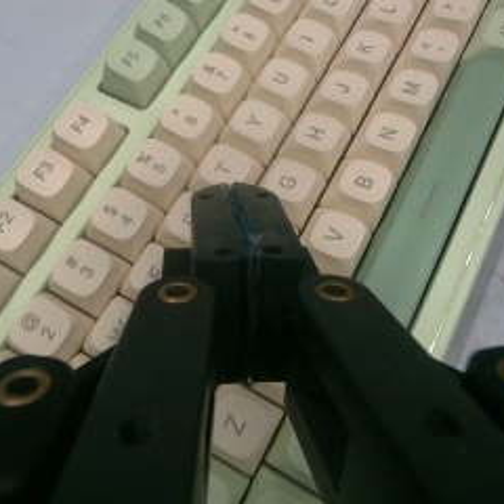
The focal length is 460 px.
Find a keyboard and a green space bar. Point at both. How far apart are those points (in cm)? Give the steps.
Keyboard: at (358, 103), depth ≈ 14.1 cm
Green space bar: at (395, 269), depth ≈ 12.2 cm
Gap across the image ≈ 5.1 cm
Depth gap = 14.1 − 12.2 = 1.9 cm
Straight-line distance = √(gap across the image² + depth gap²) = √(5.1² + 1.9²) = 5.4 cm
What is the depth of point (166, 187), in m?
0.13
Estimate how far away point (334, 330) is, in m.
0.07
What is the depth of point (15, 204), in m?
0.13
